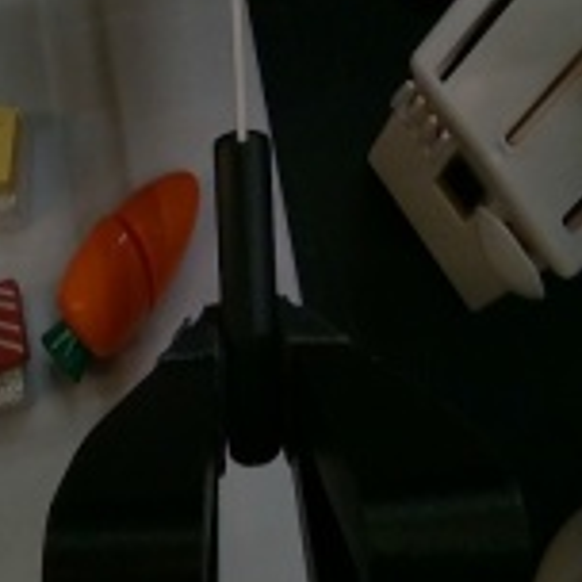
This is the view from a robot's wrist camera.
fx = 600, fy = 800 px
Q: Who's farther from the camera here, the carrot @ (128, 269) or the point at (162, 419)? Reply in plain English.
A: Between the carrot @ (128, 269) and the point at (162, 419), the more distant from the lens is the carrot @ (128, 269).
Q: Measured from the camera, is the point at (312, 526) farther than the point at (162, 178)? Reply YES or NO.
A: NO.
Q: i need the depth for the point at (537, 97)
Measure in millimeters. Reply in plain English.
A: The point at (537, 97) has a depth from the camera of 191 millimeters.
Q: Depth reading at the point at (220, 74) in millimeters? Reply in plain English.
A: The photo places the point at (220, 74) at a depth of 305 millimeters.
